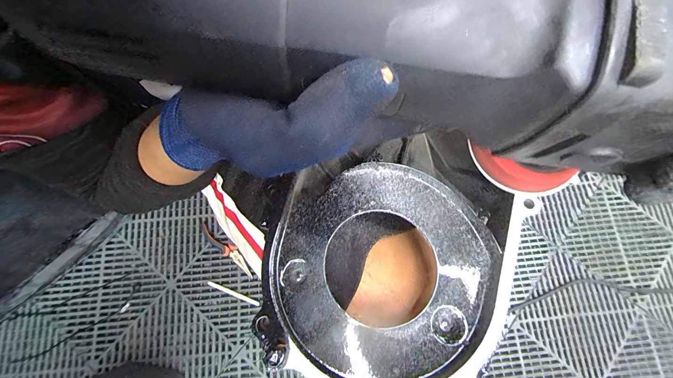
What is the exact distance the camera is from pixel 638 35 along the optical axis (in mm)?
79

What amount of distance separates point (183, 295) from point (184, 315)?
3.8 centimetres

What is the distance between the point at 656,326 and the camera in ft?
1.973

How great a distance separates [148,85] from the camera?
0.238 m

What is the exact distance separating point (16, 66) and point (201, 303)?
53.9 centimetres

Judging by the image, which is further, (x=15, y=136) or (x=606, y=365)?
(x=606, y=365)

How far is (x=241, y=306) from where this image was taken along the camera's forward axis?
609 mm

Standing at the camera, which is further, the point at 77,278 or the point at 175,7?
the point at 77,278

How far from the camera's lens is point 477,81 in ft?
0.328

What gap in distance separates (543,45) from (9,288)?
72.0 centimetres

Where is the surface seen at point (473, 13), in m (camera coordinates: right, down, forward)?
(0.043, -0.055, 0.092)

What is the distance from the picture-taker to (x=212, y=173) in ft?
0.933

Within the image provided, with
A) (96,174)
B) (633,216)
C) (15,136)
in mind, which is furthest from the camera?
(633,216)

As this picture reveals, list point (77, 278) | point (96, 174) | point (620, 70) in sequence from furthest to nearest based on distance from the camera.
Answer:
point (77, 278), point (96, 174), point (620, 70)

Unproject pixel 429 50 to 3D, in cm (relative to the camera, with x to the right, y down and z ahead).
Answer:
(3.1, -4.5, 9.6)

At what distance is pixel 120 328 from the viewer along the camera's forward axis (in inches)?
22.63

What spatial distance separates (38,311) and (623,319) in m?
1.141

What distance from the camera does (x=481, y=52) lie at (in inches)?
3.75

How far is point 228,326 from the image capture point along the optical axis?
0.593 metres

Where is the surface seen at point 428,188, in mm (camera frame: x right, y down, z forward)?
(63, 0, 203)

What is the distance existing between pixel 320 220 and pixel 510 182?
0.400 feet

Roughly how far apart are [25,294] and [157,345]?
23.8 cm

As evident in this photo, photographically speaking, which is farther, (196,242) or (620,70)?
(196,242)
